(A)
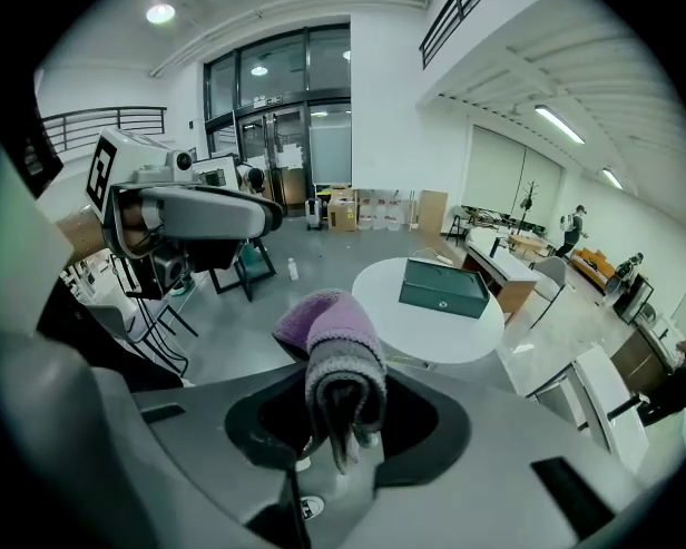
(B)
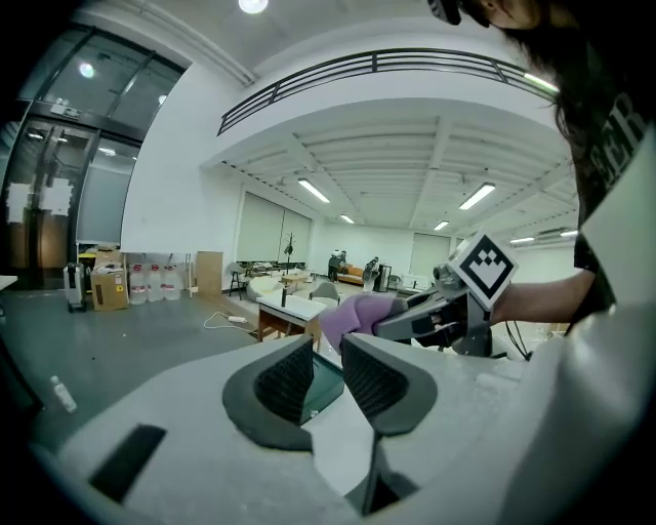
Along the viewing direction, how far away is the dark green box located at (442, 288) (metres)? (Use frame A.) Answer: 0.40
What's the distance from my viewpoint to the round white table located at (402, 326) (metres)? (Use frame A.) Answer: 0.39
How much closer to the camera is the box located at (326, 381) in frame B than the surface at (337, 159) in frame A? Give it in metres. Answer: 2.75
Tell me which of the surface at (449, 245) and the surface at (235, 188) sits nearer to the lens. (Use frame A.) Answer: surface at (235, 188)
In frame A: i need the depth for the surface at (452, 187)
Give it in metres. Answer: 2.87
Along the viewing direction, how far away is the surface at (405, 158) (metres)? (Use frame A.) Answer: 2.73
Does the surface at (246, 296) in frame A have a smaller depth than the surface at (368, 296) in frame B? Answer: nope
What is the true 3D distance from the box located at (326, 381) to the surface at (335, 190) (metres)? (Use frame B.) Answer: 3.86
